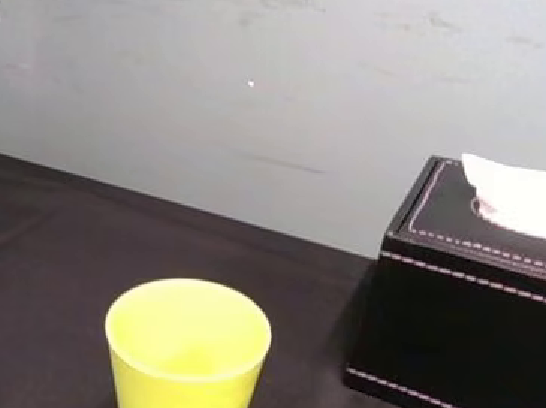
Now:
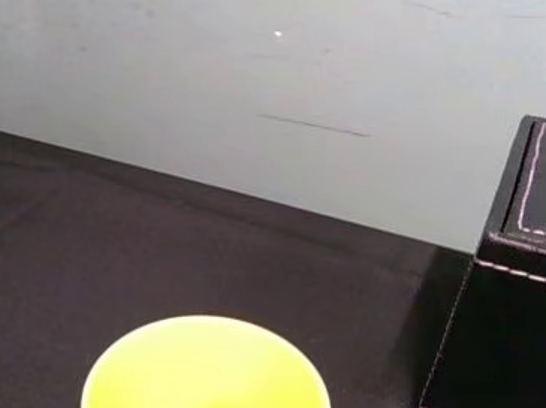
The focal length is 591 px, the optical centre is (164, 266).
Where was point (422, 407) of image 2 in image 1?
[348, 368]
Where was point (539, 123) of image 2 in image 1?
[440, 161]
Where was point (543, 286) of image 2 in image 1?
[423, 269]
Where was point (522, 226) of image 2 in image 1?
[412, 228]
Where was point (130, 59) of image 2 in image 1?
[121, 99]
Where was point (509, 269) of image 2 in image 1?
[401, 258]
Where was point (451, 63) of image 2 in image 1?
[395, 115]
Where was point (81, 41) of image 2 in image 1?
[77, 81]
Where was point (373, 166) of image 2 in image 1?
[331, 200]
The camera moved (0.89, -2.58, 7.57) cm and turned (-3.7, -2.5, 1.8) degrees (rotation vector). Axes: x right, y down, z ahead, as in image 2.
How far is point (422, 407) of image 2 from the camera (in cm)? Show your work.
In image 1: (348, 368)
Lens distortion: small
Without the rotation = (348, 368) rotated by (3.7, 2.5, -1.8) degrees = (377, 324)
Disparity in y = 324 - 407 = -83 px
Pixels from centre = 324 - 266 = 58 px
Depth = (focal length × move down - pixels from centre × move ahead) / disparity = (591 × (-2.58) - 58 × 7.57) / (-83) = (-1524.78 - 439.06) / (-83) = -1963.84 / (-83) = 23.7 cm
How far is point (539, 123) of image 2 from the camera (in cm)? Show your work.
In image 1: (440, 161)
Lens distortion: small
Without the rotation = (440, 161) rotated by (3.7, 2.5, -1.8) degrees = (472, 109)
Disparity in x = 472 - 539 = -67 px
Pixels from centre = 472 - 164 = 308 px
Depth = (focal length × move right - pixels from centre × move ahead) / disparity = (591 × 0.89 - 308 × 7.57) / (-67) = (525.99 - 2331.56) / (-67) = -1805.57 / (-67) = 26.9 cm
